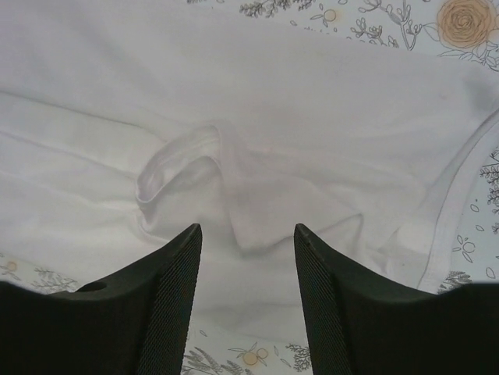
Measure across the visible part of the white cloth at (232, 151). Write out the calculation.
True size ≈ 23.4 cm
Edges: (199, 314), (258, 25)
Size in pixels = √((258 − 199)² + (314 − 25)²) = 295 px
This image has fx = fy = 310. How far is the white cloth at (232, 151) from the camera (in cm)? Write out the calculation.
Distance from the camera = focal length × true size / size in pixels = 310 × 23.4 / 295 = 24.6 cm
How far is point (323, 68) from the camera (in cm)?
23.2
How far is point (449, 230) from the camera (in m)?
0.224
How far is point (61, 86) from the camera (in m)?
0.253
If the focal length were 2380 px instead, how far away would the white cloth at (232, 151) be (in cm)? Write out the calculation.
Distance from the camera = focal length × true size / size in pixels = 2380 × 23.4 / 295 = 188.8 cm
